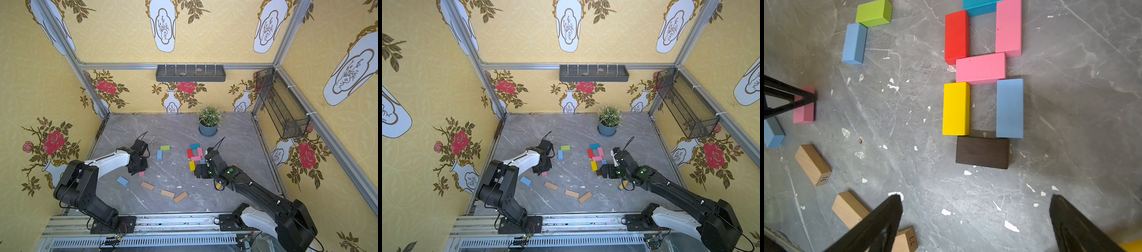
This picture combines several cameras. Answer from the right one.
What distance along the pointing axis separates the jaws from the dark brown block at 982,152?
Roughly 74 mm.
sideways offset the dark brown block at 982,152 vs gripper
Probably 10 mm right.
